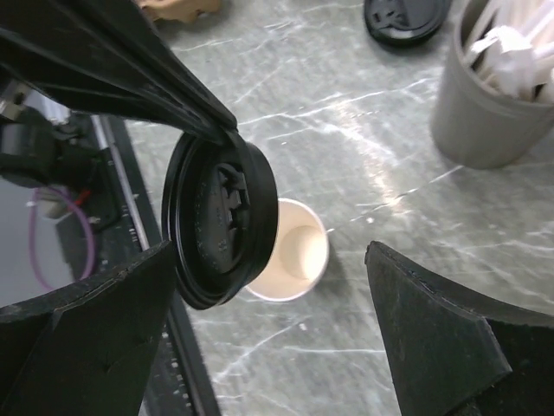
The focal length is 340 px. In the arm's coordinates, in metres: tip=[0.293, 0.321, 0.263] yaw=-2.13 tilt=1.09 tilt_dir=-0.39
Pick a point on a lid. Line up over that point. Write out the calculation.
Lid: pixel (395, 22)
Going straight down, the gripper lands at: (271, 248)
Gap right in the image ≈ 0.064 m
Gap up in the image ≈ 0.263 m
Image right, in the arm's axes = (cos(yaw), sin(yaw)) = (cos(-2.13), sin(-2.13)) = (-0.531, -0.848)
Image up, in the arm's axes = (-sin(yaw), cos(yaw)) = (0.848, -0.531)
Move = gap right · image right + gap up · image up = 0.064 · (-0.531, -0.848) + 0.263 · (0.848, -0.531) = (0.189, -0.194) m
Target = tip + move = (0.293, 0.321) + (0.189, -0.194) = (0.482, 0.127) m
Length of the move = √(0.189² + (-0.194)²) = 0.271 m
Lined up before moving (within 0.02 m)? 0.271 ≥ 0.02, so no
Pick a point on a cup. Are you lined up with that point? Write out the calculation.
Cup: pixel (297, 264)
Going straight down, the gripper lands at: (271, 248)
Gap right in the image ≈ -0.060 m (measured parallel to the ground, though from here the point appears right of the landing spot)
Gap up in the image ≈ -0.002 m
Image right, in the arm's axes = (cos(yaw), sin(yaw)) = (cos(-2.13), sin(-2.13)) = (-0.531, -0.848)
Image up, in the arm's axes = (-sin(yaw), cos(yaw)) = (0.848, -0.531)
Move = gap right · image right + gap up · image up = -0.060 · (-0.531, -0.848) + (-0.002) · (0.848, -0.531) = (0.030, 0.052) m
Target = tip + move = (0.293, 0.321) + (0.030, 0.052) = (0.323, 0.373) m
Length of the move = √(0.030² + 0.052²) = 0.060 m
Lined up (within 0.02 m)? 0.060 ≥ 0.02, so no
